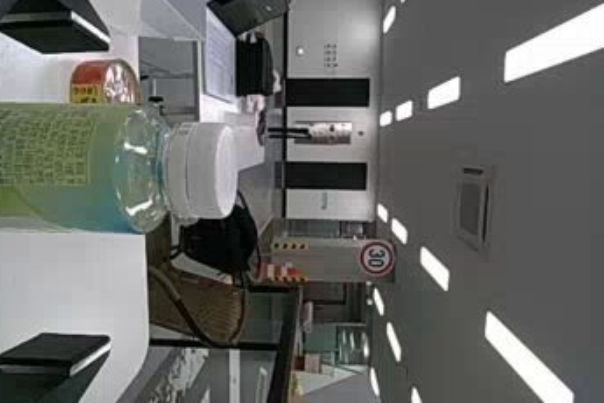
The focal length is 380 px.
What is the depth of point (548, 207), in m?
2.635
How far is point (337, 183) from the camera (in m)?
7.962
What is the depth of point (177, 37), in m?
0.428
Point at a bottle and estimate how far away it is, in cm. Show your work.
Location: (88, 167)
Edges: (105, 232), (108, 106)
Span in the image = √((108 - 105)² + (232 - 106)²) = 126 px
Real span ≈ 4.9 cm
Depth = focal length × real span / span in the image = 380 × 4.9 / 126 = 14.8 cm
